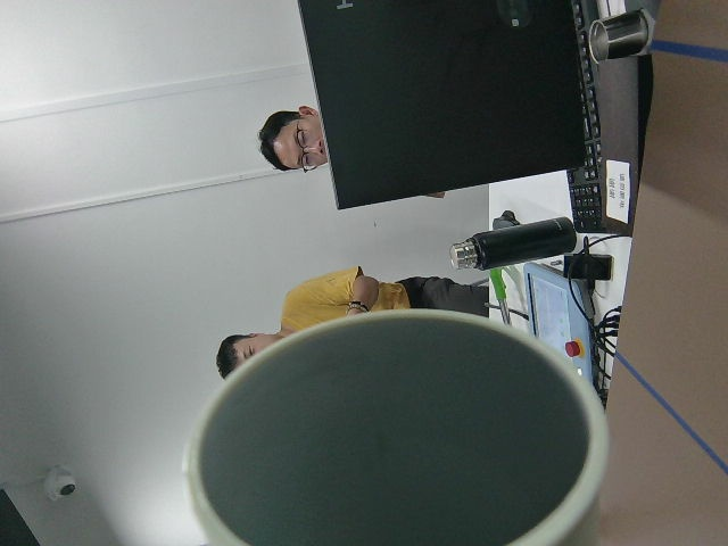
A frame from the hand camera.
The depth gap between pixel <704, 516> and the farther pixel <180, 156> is 5.5ft.
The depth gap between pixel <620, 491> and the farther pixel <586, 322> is 0.5ft.
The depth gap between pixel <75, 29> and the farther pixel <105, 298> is 1.3ft.
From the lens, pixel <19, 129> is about 7.0ft away.
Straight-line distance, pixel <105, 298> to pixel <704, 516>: 8.1ft.
